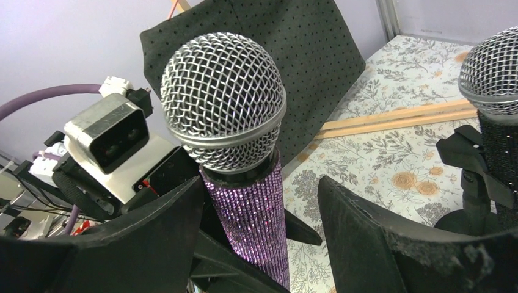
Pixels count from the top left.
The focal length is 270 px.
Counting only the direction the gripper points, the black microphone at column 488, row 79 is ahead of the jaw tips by 5 centimetres.
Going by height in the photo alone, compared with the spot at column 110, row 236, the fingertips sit higher.
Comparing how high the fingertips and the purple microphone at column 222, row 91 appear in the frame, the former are lower.
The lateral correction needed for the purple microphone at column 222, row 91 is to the left.
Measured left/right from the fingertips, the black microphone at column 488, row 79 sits 13 centimetres to the right.
